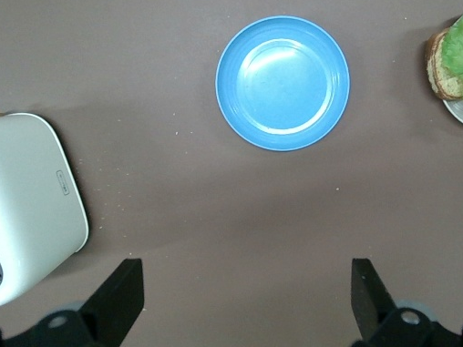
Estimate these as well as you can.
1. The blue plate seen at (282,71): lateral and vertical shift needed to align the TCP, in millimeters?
right by 28 / up by 121
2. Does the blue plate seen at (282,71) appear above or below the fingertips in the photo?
above
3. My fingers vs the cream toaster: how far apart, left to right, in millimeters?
left by 284
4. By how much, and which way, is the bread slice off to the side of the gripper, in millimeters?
right by 263
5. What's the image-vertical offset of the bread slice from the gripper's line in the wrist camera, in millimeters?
up by 97
